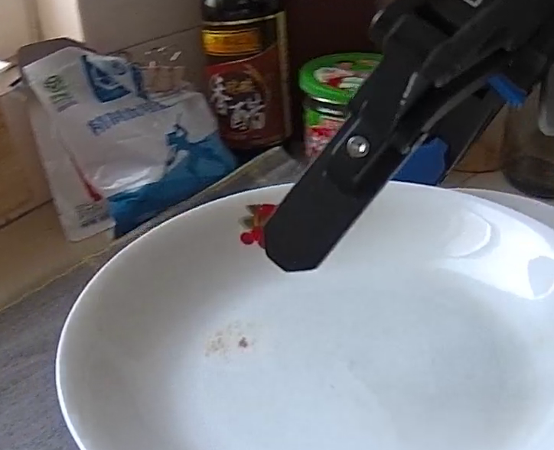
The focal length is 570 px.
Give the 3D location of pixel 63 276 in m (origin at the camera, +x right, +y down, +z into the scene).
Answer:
(-0.149, 0.031, 0.377)

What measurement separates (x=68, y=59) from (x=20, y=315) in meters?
0.195

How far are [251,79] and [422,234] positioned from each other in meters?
0.282

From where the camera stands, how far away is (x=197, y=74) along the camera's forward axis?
0.463 m

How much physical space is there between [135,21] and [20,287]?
0.836ft

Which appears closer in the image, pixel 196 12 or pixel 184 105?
pixel 184 105

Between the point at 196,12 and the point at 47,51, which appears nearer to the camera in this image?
the point at 47,51

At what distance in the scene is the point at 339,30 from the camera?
0.494 m

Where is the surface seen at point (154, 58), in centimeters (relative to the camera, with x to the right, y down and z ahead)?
(-10.1, -13.9, 44.8)

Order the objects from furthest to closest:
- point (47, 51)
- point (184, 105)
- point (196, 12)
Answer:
point (196, 12), point (184, 105), point (47, 51)

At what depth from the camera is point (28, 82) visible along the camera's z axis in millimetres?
404

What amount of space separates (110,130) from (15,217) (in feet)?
0.436

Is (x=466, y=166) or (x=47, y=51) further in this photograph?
(x=466, y=166)

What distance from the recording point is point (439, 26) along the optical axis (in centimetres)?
12.0

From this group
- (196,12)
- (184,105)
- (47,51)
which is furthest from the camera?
(196,12)

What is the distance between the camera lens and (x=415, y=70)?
121mm

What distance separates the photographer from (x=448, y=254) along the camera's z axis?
0.195 meters

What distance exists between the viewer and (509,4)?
12.1 centimetres

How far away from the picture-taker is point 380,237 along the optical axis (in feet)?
0.677

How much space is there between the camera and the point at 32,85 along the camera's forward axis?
400mm

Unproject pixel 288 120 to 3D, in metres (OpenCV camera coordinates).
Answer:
(0.008, -0.090, 0.483)

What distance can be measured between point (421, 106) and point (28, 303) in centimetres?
31.1

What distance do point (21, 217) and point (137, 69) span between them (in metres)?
0.162
